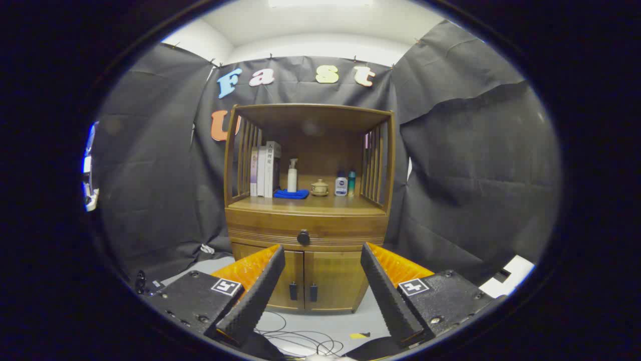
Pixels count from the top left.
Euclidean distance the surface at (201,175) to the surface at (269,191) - 35.7 inches
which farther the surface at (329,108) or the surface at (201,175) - the surface at (201,175)
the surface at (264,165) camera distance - 26.2 inches
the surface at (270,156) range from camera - 26.1 inches
